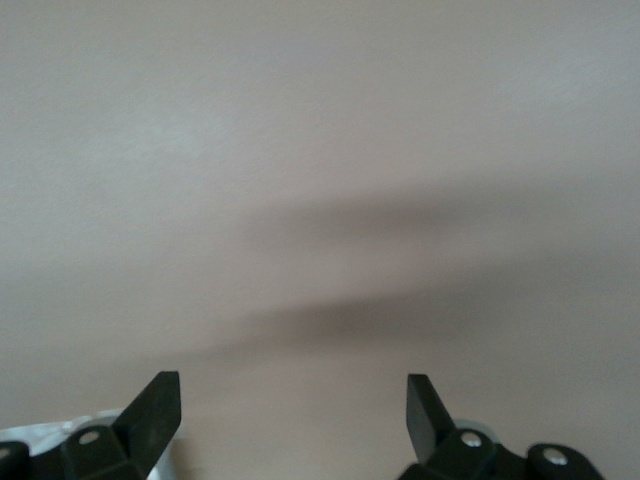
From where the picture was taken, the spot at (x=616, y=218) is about 25.8 centimetres away.
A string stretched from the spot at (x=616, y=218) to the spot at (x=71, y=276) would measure 37.0 centimetres.
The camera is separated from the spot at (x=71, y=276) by 25.9 centimetres.
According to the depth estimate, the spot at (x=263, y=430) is 28.1 centimetres from the camera.
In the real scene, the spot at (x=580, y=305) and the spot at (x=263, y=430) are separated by 24.2 centimetres, point to point.
